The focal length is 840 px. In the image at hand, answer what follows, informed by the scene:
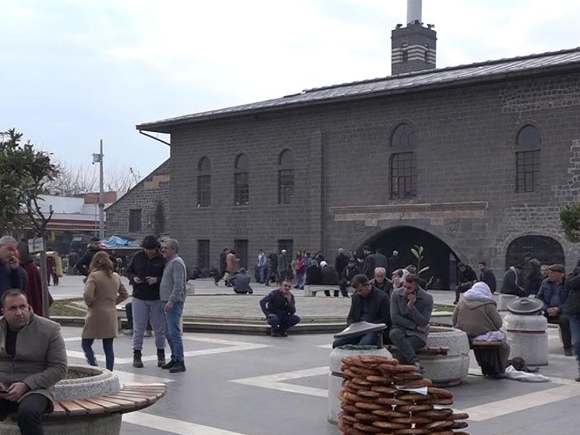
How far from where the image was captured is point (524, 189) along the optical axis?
30.2 metres

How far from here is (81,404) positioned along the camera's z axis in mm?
6260

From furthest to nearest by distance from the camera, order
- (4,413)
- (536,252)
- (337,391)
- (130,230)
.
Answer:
(130,230)
(536,252)
(337,391)
(4,413)

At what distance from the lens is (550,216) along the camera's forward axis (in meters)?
29.2

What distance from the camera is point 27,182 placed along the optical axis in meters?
11.6

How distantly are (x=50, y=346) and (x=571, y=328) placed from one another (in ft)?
22.8

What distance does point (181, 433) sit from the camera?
7.52 m

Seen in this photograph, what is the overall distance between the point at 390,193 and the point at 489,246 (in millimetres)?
4965

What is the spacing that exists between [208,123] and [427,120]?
12479 mm

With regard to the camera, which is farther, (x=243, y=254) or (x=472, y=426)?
(x=243, y=254)

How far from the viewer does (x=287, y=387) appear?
394 inches

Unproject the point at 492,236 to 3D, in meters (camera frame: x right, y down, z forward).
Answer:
(7.42, 0.69, 30.67)

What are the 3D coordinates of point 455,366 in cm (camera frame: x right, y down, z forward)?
(195, 175, 987)

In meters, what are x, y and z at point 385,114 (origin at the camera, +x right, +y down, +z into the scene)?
(3.88, -4.18, 34.25)

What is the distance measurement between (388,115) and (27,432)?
2960 centimetres

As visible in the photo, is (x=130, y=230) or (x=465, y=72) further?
(x=130, y=230)

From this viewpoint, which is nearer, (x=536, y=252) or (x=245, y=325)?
(x=245, y=325)

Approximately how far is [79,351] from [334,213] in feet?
77.3

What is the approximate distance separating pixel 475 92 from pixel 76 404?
89.4ft

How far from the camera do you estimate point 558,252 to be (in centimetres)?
2903

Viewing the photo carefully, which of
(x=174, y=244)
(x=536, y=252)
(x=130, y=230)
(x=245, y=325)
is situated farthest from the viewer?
(x=130, y=230)

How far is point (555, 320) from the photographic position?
13121 millimetres

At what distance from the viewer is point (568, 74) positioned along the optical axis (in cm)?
2897
